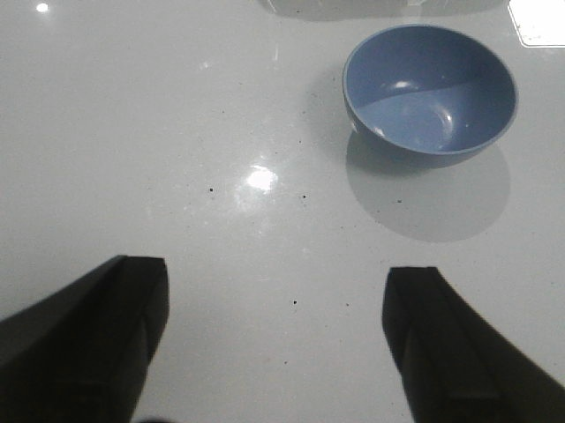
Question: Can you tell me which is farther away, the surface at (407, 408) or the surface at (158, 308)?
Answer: surface at (407, 408)

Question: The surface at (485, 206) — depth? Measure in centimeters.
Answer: 35.2

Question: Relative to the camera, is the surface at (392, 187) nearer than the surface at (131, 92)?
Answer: yes

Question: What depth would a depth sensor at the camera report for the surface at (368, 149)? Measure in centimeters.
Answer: 38.3

